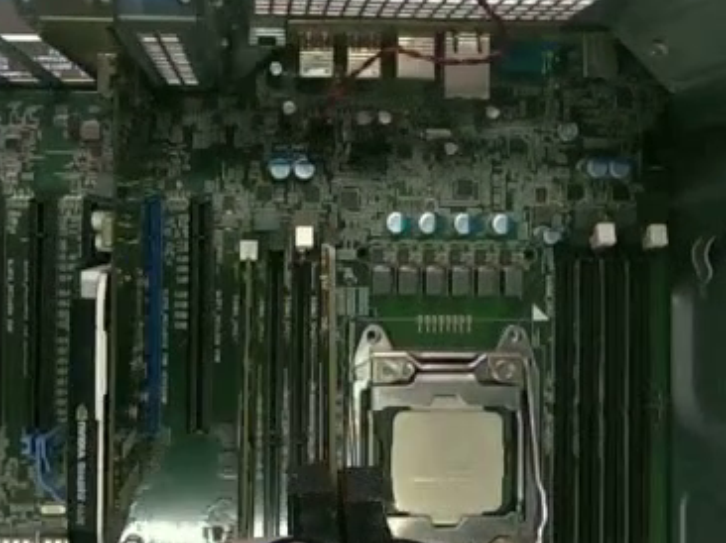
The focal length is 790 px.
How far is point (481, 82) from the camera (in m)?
0.284
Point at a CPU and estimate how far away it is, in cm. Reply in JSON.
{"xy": [447, 462], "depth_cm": 30.2}
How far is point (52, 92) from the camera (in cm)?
31.0
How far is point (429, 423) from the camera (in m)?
0.302
